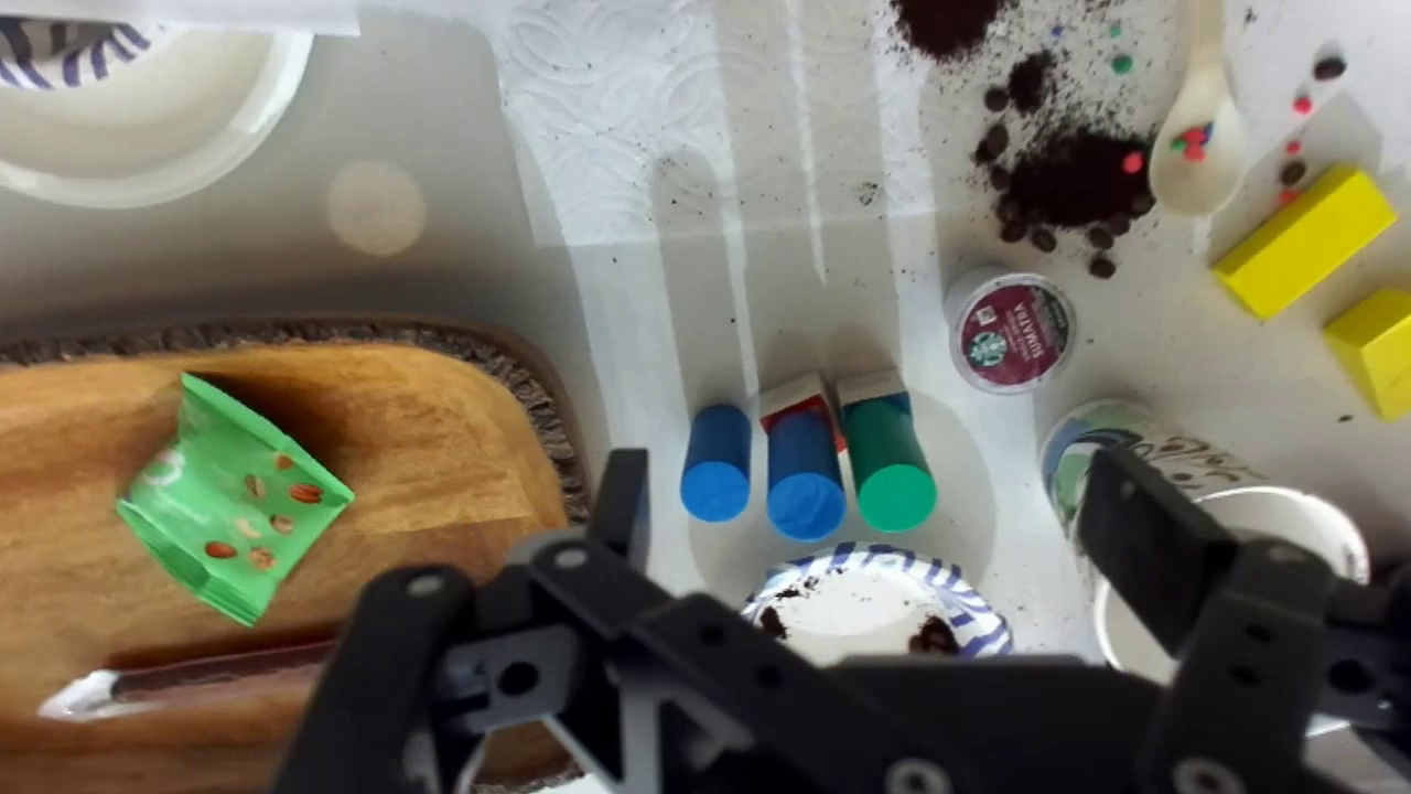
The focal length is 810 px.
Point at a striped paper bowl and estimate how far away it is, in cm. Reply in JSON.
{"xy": [56, 53], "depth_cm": 30.5}
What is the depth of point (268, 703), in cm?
42.8
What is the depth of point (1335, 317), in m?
0.35
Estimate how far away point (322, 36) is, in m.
0.33
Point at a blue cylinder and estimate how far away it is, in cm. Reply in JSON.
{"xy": [718, 453], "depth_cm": 33.2}
